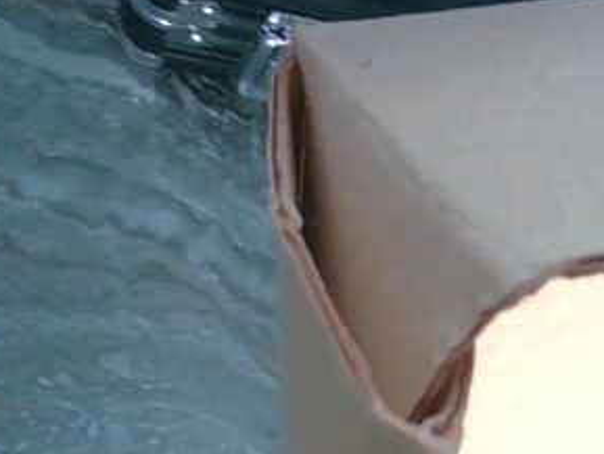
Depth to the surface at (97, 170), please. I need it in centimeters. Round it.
27 cm from the camera.

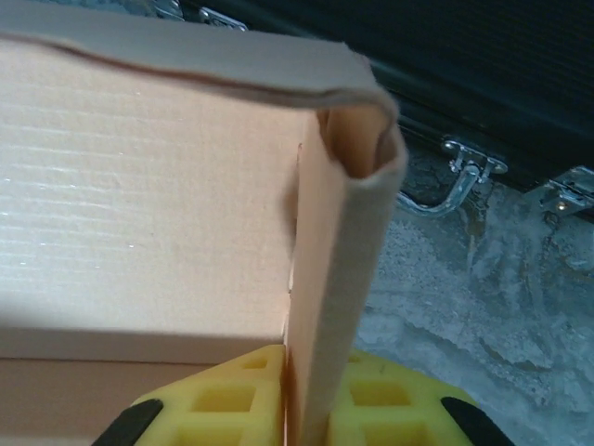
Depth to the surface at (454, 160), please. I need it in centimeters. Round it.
19 cm from the camera.

